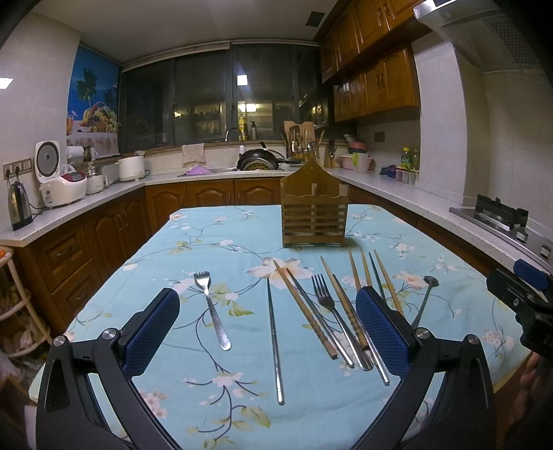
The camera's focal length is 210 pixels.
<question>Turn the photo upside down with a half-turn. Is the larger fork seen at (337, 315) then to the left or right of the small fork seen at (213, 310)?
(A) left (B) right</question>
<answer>(A)</answer>
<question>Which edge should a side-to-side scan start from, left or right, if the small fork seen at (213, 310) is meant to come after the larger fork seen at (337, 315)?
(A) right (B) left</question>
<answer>(A)</answer>
